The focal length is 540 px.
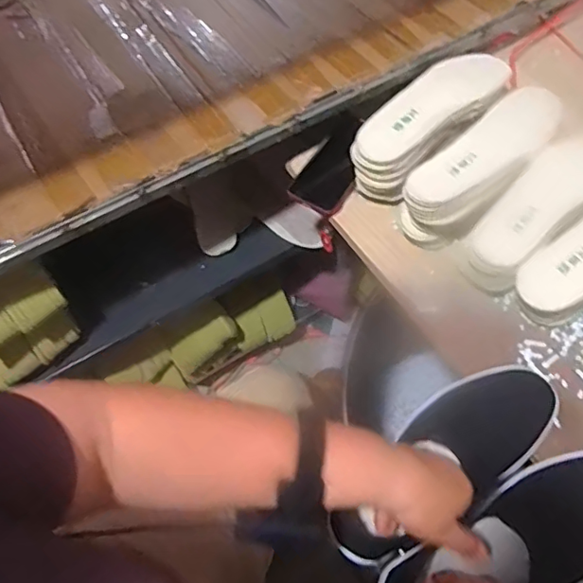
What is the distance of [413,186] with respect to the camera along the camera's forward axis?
0.63 meters

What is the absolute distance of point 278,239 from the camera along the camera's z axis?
93.5 cm

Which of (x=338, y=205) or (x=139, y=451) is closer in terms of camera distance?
(x=139, y=451)

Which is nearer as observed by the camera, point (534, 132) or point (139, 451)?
point (139, 451)

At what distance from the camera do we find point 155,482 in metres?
0.36

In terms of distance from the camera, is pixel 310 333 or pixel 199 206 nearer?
pixel 199 206

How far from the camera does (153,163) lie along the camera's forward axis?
2.133 ft

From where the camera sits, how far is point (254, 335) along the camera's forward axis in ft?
3.83

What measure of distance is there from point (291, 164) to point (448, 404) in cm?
39.1

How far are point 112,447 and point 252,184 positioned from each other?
64.5cm

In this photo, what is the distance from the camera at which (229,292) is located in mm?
957

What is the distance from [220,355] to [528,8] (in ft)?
2.69

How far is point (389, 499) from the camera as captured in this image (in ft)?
1.37

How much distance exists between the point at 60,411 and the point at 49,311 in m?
0.44

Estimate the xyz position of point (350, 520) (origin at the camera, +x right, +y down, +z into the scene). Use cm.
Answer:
(5.7, 21.9, 52.0)

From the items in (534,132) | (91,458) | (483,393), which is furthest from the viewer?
(534,132)

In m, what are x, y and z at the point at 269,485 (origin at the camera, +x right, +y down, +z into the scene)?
(-0.016, 0.137, 0.384)

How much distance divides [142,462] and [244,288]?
0.63 meters

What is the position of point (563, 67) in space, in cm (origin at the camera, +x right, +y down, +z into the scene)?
(42.2, -34.7, 84.2)

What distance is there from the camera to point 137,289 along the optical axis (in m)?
0.92

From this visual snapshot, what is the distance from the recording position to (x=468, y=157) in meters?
0.64

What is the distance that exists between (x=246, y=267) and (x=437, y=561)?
0.56 metres

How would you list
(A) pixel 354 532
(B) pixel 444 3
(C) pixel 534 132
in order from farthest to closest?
(B) pixel 444 3
(C) pixel 534 132
(A) pixel 354 532
